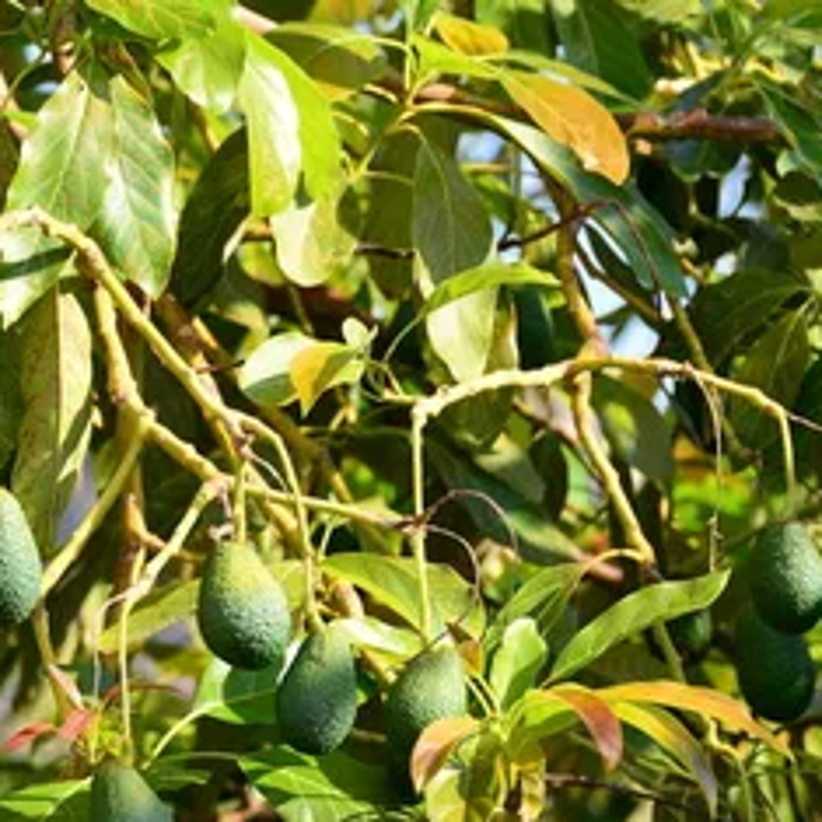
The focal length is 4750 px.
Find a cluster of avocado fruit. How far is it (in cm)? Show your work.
Position in the image: (781, 624)
Edges: (771, 722), (792, 522)
Apparent span = √((792 − 771)² + (722 − 522)²) = 201 px
True span ≈ 13.2 cm
Depth = focal length × true span ÷ apparent span = 4750 × 13.2 ÷ 201 = 311.9 cm
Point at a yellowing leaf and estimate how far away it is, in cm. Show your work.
Position in the image: (575, 124)
Edges: (508, 75), (627, 166)
Apparent span = √((627 − 508)² + (166 − 75)²) = 150 px
True span ≈ 10.1 cm
Depth = focal length × true span ÷ apparent span = 4750 × 10.1 ÷ 150 = 319.8 cm
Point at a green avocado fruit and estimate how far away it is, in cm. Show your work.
Position in the image: (421, 701)
Edges: (390, 767), (452, 648)
Apparent span = √((452 − 390)² + (767 − 648)²) = 134 px
True span ≈ 8.0 cm
Depth = focal length × true span ÷ apparent span = 4750 × 8.0 ÷ 134 = 283.6 cm
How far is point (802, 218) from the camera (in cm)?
369.9
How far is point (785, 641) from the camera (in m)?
3.217
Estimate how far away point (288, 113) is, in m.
3.057
